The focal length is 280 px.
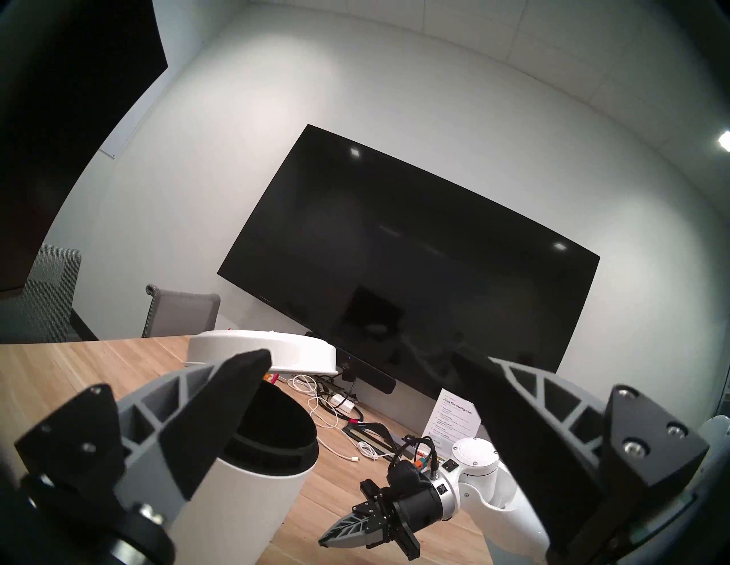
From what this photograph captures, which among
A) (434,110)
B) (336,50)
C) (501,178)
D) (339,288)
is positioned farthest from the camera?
(336,50)

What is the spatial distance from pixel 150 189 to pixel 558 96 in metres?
2.729

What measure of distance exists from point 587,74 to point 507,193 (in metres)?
0.984

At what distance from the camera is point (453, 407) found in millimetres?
1144

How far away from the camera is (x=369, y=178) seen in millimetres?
1372

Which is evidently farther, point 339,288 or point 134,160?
point 134,160

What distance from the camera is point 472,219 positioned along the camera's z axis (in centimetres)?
128.5

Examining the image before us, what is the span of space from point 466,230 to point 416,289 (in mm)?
368

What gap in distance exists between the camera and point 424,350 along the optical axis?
122.0 cm

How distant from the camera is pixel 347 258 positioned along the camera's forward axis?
4.322ft

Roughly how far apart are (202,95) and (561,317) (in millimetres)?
2617

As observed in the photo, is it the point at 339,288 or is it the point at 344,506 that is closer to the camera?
the point at 344,506

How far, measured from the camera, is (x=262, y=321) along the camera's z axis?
1.434 metres

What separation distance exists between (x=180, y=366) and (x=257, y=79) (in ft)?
6.287

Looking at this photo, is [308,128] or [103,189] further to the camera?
[103,189]

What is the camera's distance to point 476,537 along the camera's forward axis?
0.620m

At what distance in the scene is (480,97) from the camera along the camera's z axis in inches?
60.58

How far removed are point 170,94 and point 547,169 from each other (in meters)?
2.669

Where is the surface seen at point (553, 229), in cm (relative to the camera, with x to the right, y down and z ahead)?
(99.5, -26.9, 136.0)

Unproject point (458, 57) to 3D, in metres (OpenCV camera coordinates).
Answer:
(0.629, -1.476, 1.617)

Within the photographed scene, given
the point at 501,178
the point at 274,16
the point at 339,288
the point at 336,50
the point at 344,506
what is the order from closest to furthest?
the point at 344,506 < the point at 339,288 < the point at 501,178 < the point at 336,50 < the point at 274,16

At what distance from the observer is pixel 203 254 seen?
1.528 m

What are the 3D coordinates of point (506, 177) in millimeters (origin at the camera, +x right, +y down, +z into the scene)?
(777, -560, 1430)
